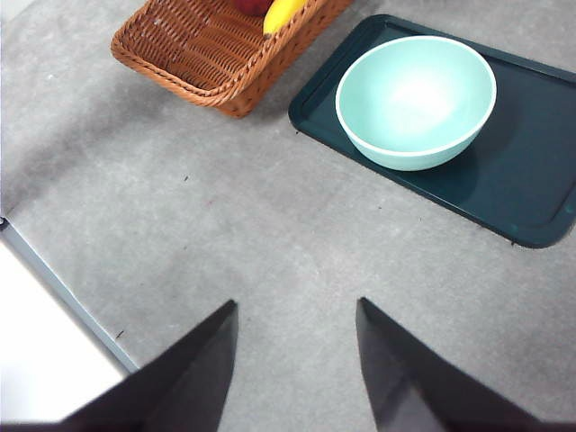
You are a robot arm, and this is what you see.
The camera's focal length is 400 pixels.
width of the teal bowl? Use cm. Reply in plain English.
About 12.0 centimetres across.
How far does the camera sit from the dark tray? Use cm. Reply in plain English.
The depth is 32.3 centimetres.
Which has the lower depth value, the basket or the teal bowl? Reply in plain English.
I'd say the teal bowl.
